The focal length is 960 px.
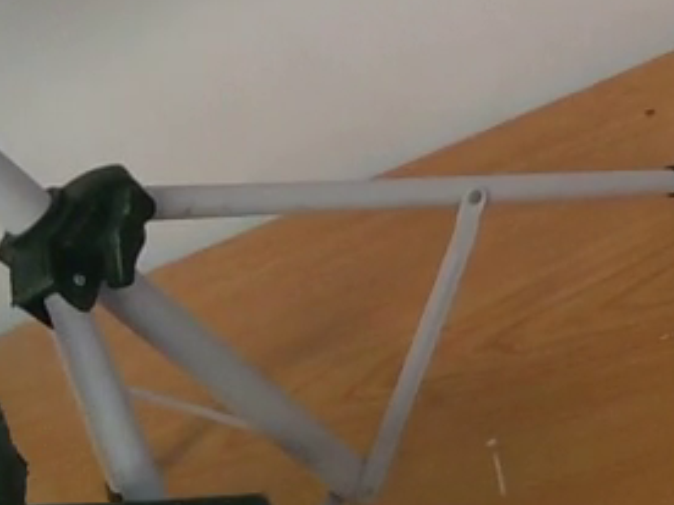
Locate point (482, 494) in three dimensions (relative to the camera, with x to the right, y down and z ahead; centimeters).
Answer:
(7.2, 11.7, 47.7)

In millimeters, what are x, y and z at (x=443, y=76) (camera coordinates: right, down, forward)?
(74, -123, 659)

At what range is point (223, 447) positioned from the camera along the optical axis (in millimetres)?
629

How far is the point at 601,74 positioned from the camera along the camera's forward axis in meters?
0.634

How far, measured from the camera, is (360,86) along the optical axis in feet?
2.222

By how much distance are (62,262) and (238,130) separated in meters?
0.390

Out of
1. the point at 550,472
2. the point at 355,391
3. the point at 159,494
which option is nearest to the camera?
the point at 159,494

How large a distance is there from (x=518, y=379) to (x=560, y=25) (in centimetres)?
24.6

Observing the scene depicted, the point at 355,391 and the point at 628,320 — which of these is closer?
the point at 628,320

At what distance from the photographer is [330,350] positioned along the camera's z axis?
24.62 inches

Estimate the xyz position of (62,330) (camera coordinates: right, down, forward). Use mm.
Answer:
(-90, 25, 340)

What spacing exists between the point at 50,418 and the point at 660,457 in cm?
51.3

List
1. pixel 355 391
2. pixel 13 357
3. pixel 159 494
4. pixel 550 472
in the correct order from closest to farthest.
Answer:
1. pixel 159 494
2. pixel 550 472
3. pixel 355 391
4. pixel 13 357

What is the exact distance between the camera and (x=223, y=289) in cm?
75.4

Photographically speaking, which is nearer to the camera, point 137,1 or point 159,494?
point 159,494

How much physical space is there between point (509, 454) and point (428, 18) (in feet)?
0.967

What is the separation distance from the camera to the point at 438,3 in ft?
2.020

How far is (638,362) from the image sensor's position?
465mm

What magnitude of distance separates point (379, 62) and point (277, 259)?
6.77 inches

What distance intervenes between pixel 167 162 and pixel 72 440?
0.214 metres

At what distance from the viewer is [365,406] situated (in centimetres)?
57.2

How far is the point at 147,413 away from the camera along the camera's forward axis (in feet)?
2.319
